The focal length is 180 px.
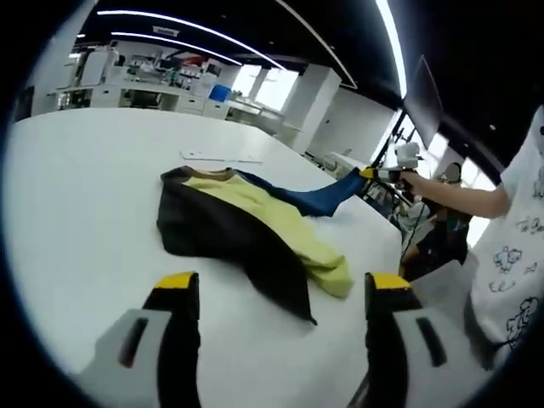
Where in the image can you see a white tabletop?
(76, 204)

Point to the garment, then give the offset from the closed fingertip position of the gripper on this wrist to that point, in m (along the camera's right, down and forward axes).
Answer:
(246,225), offset (-0.040, -0.017, 0.099)

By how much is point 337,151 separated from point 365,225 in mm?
4796

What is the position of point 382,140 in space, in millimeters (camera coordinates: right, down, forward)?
(2789, -1597, 4164)

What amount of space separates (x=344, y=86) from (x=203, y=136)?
17.940 ft

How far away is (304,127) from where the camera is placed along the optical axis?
4285 mm

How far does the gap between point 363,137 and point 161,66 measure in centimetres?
642.0

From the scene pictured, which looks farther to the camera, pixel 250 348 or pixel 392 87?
pixel 392 87

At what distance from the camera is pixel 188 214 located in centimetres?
23.1

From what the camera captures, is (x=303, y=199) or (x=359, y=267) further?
(x=303, y=199)

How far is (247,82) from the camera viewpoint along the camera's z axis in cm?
582.6

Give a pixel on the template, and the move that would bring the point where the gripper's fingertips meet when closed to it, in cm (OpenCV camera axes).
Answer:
[221,157], offset (-17.8, -17.7, 39.5)

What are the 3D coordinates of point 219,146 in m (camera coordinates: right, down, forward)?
(-0.215, -0.185, 0.592)

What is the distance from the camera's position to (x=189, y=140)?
52.8 centimetres

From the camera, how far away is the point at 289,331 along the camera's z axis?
0.17 meters

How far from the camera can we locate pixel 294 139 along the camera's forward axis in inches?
161.64

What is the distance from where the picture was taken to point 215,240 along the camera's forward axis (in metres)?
0.21

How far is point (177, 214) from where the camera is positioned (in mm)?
226

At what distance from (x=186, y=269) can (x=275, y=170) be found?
1.609 ft

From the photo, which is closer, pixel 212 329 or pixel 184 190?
pixel 212 329
